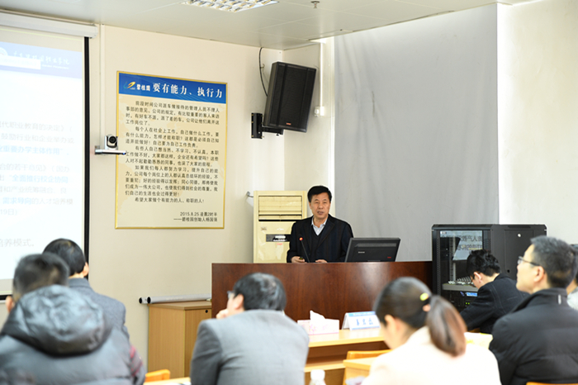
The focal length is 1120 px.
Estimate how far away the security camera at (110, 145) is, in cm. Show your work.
Opposite edges: (94, 150), (125, 151)
True span: about 27.1 cm
Span in pixels = sqrt((125 - 94)^2 + (151 - 150)^2) = 31 px
Depth = focal length * true span / span in pixels = 1120 * 27.1 / 31 = 979.1 cm
